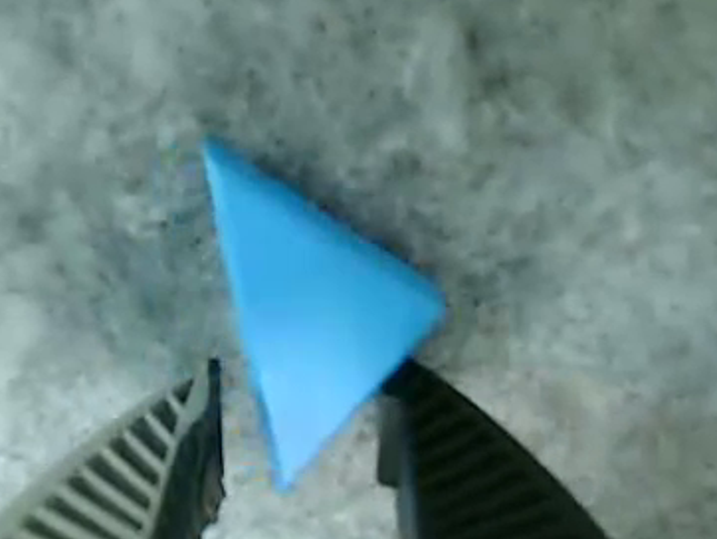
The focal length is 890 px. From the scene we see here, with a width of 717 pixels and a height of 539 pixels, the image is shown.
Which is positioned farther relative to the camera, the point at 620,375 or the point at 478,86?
the point at 620,375

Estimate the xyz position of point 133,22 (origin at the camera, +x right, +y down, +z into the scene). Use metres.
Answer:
(-0.027, -0.030, 0.108)

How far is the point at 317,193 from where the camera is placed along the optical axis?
0.392ft

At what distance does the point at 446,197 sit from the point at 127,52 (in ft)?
0.15

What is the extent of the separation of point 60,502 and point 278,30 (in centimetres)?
6.1

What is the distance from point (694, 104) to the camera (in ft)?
0.39

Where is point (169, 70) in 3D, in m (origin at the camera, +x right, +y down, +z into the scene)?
(-0.024, -0.025, 0.111)

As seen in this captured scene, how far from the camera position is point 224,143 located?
0.12m

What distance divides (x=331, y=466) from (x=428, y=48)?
64mm

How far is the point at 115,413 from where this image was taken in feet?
0.43

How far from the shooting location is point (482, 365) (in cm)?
13.4

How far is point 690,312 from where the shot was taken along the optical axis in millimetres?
133

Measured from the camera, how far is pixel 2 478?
0.435ft

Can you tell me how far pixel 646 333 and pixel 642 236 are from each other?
0.02 metres

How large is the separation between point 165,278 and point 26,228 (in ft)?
0.06

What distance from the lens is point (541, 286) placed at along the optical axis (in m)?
0.13

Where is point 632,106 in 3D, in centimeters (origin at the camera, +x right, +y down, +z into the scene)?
(3.6, -2.1, 11.8)

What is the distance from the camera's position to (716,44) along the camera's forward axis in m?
0.12

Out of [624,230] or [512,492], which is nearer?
[512,492]
